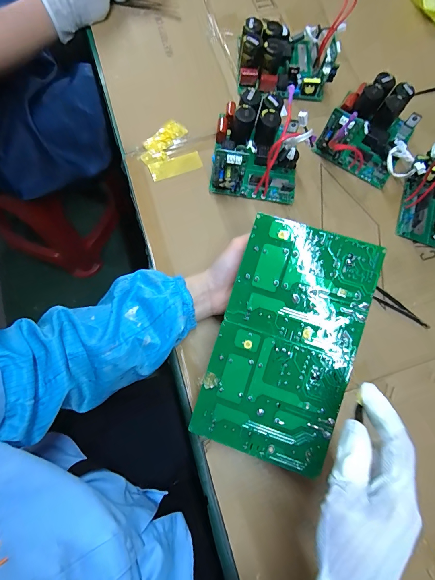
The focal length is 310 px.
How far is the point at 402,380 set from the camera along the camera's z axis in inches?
15.59

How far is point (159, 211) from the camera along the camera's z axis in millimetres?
543

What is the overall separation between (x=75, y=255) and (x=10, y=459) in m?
0.944

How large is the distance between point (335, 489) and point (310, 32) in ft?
2.079

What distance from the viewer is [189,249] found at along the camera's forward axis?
1.962 ft

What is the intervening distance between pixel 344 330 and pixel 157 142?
364 mm

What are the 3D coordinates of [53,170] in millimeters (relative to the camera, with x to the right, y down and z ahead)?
(-331, -240, 633)

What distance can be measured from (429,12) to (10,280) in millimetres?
1330

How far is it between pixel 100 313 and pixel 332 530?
0.967 ft

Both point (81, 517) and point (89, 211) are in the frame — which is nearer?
point (81, 517)

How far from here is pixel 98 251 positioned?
1106mm

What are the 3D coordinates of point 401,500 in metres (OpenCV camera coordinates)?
(0.123, 0.141, 0.208)

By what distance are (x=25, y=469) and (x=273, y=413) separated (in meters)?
0.220

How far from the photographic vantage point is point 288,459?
0.311m

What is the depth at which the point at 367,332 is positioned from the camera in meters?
0.409

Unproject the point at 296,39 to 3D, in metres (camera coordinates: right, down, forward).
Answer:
(0.131, -0.412, 0.520)

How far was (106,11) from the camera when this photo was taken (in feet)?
1.680

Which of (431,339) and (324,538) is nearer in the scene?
(324,538)

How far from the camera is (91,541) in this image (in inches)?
10.34

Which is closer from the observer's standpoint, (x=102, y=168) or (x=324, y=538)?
(x=324, y=538)

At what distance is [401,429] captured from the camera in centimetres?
23.2

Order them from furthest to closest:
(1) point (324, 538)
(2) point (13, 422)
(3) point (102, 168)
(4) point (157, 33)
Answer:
(3) point (102, 168) > (4) point (157, 33) > (2) point (13, 422) > (1) point (324, 538)

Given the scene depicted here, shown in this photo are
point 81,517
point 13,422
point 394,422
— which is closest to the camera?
point 394,422
